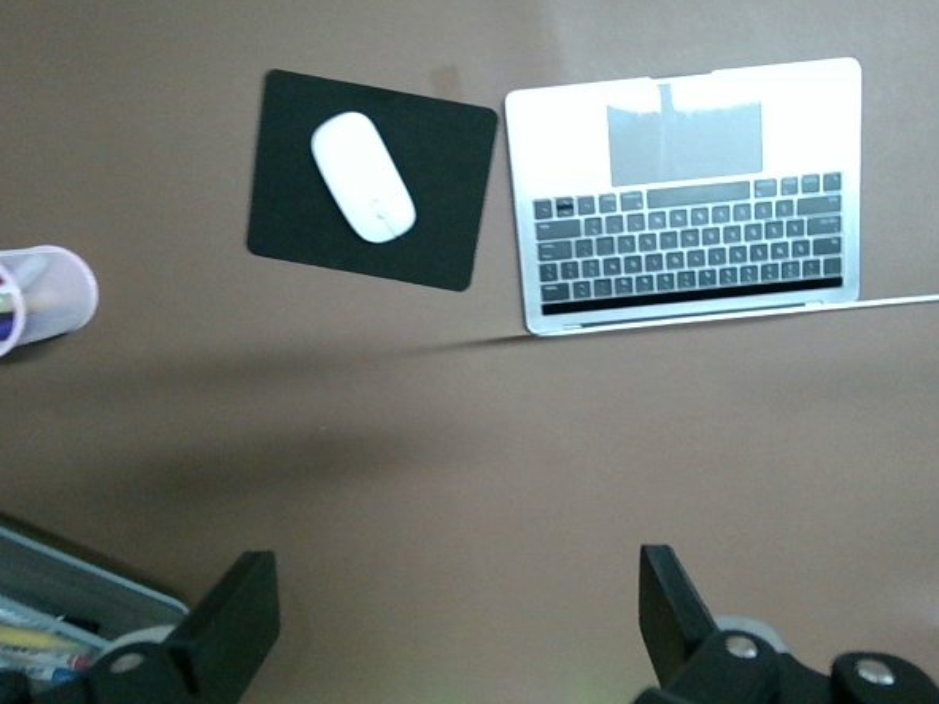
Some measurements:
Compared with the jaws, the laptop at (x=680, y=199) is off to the right.
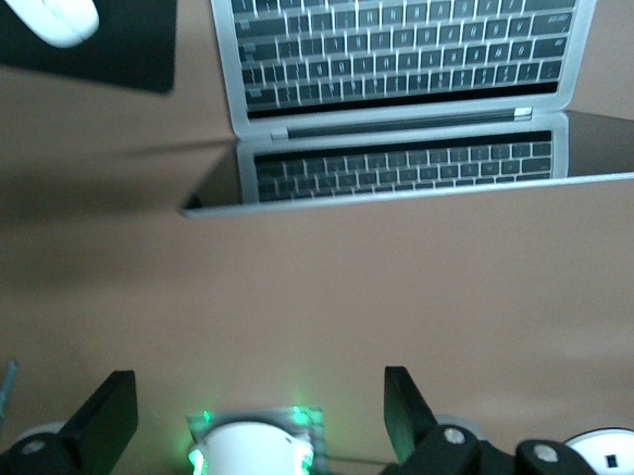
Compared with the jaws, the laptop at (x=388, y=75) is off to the right.
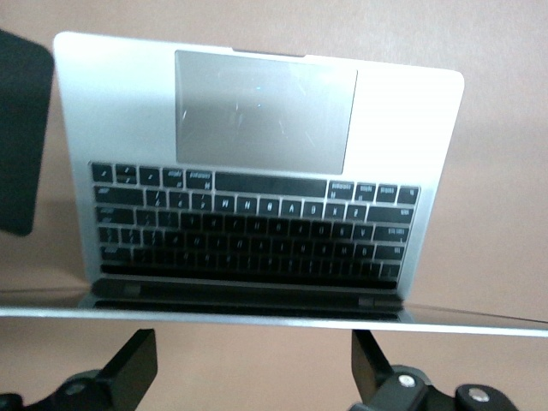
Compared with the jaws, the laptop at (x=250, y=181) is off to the left.
